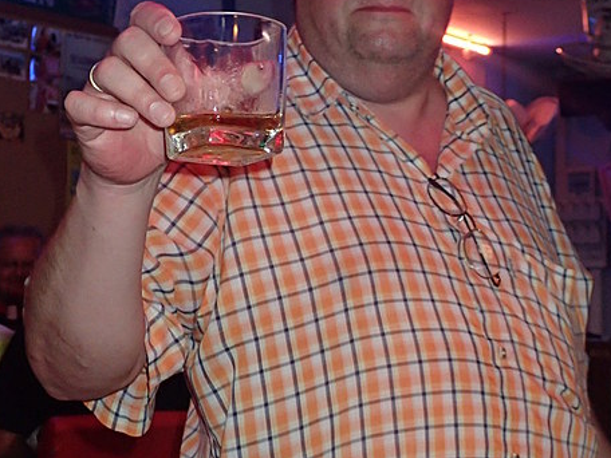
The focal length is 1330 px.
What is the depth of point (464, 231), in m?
1.258
